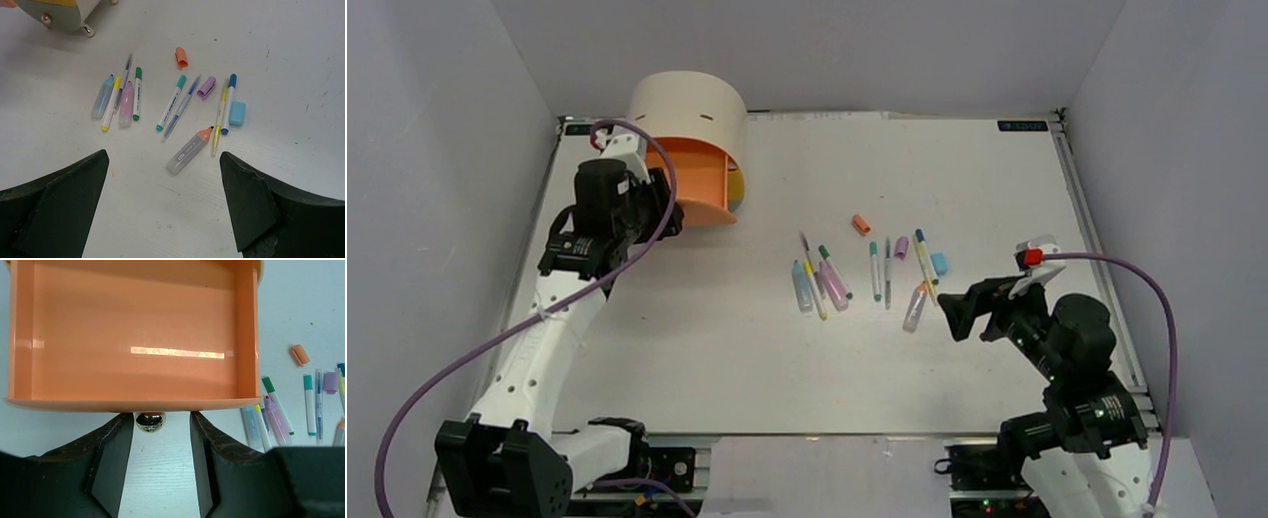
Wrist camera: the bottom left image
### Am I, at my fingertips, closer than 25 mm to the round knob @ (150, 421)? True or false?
true

